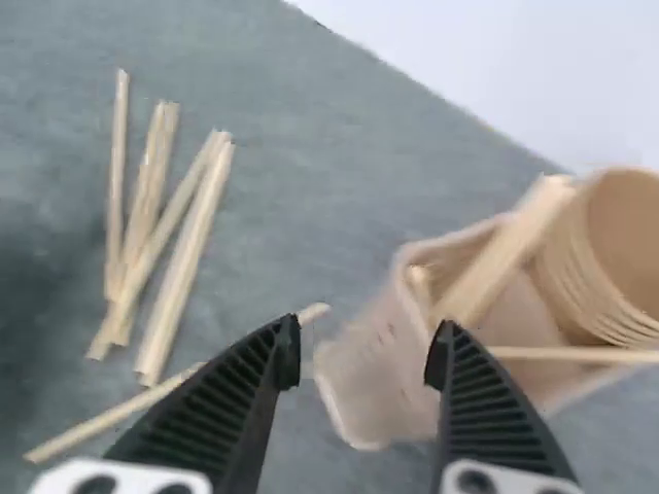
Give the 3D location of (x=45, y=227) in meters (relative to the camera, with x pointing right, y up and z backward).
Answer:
(-0.192, 0.013, -0.304)

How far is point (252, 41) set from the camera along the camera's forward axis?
43.3cm

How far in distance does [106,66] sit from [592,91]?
40.4 cm

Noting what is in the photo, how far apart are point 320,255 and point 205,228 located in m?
0.085

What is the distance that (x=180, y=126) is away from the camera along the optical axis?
0.368m

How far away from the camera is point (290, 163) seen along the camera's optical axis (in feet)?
1.244

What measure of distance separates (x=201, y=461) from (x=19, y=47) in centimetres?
41.3

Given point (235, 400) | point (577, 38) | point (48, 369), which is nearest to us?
point (235, 400)

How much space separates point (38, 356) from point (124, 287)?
0.196ft

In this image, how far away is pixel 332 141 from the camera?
40.1cm

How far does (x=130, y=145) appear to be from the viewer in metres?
0.348

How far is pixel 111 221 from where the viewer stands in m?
0.316

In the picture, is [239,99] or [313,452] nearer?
[313,452]

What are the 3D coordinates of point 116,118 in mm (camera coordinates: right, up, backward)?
(-170, 98, -355)

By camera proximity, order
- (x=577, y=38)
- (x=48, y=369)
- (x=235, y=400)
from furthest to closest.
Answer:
(x=577, y=38) > (x=48, y=369) > (x=235, y=400)

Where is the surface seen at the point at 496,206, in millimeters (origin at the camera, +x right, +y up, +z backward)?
(139, 37, -415)

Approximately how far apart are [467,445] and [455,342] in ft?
0.110

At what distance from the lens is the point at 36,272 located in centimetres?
29.1

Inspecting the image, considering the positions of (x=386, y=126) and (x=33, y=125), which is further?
(x=386, y=126)

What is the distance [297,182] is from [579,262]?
0.229 m

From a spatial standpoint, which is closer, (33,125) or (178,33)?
(33,125)

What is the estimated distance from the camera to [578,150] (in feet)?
1.463

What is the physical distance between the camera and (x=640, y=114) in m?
0.394
